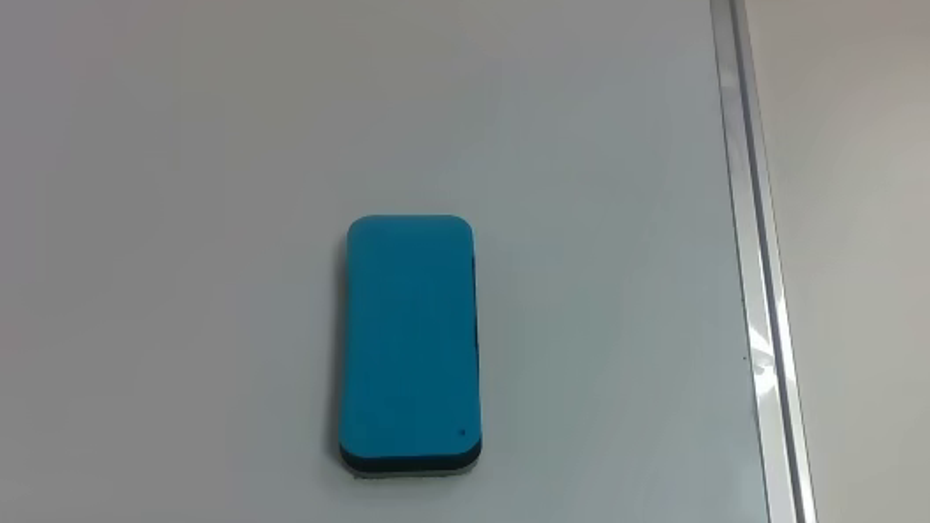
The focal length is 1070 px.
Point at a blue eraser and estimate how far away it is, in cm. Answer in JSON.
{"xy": [409, 384], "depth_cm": 41.2}
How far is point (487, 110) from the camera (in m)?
0.540
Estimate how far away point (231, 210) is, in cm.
48.2
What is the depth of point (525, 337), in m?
0.462
